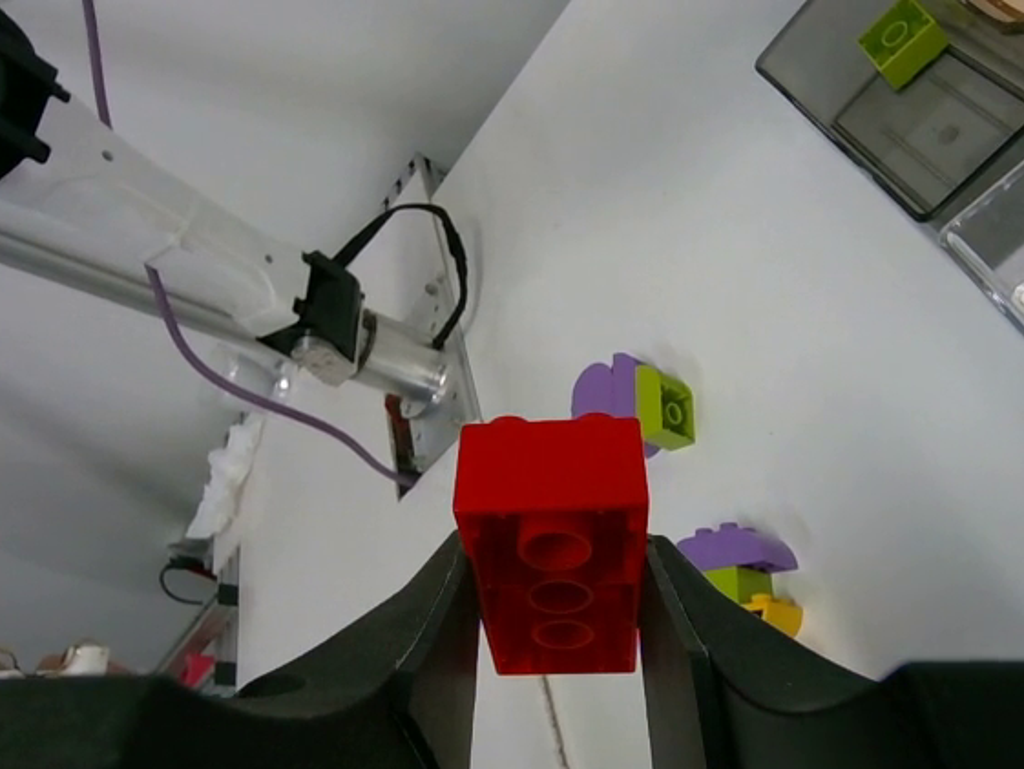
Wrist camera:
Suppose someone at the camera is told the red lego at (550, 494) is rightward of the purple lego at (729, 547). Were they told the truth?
no
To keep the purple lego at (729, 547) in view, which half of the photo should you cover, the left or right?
left
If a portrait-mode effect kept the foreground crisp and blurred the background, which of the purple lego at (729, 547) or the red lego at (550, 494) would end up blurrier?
the purple lego
